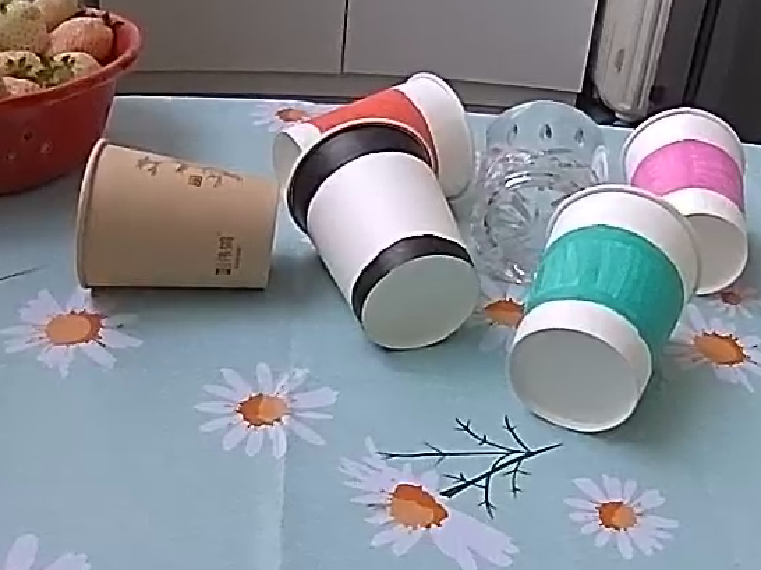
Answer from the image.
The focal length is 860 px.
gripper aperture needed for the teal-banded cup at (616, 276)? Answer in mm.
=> 58
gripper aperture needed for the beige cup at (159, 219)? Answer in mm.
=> 56
